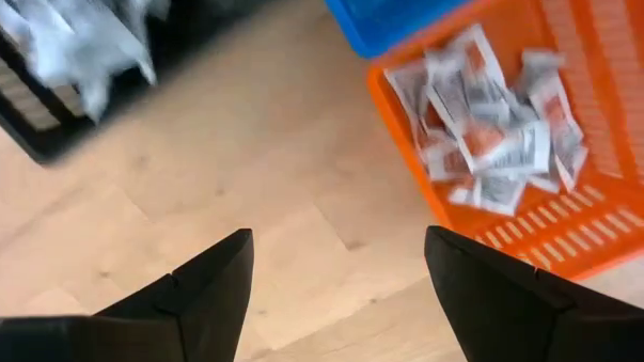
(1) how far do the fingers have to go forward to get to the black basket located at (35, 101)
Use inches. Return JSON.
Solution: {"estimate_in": 3.0}
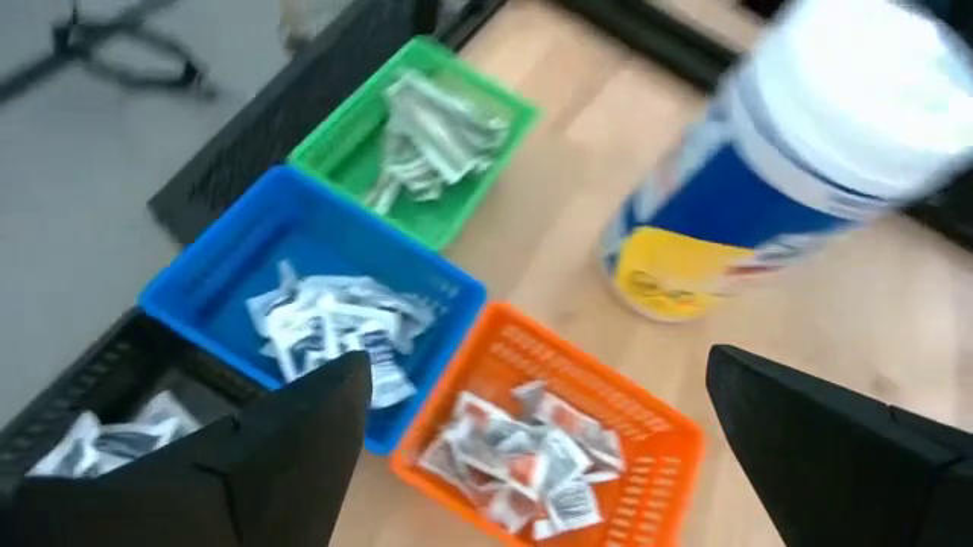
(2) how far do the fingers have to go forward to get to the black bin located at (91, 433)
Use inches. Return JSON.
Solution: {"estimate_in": 3.8}
